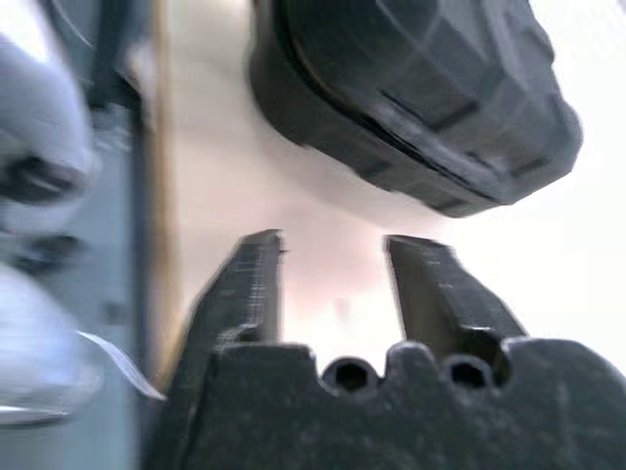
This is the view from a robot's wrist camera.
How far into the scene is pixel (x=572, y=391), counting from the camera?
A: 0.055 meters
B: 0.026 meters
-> A
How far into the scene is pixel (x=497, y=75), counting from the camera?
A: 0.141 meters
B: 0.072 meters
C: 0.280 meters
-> A
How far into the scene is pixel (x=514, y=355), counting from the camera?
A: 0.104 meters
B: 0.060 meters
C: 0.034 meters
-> B
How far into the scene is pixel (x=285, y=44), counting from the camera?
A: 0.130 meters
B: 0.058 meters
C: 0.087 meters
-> A
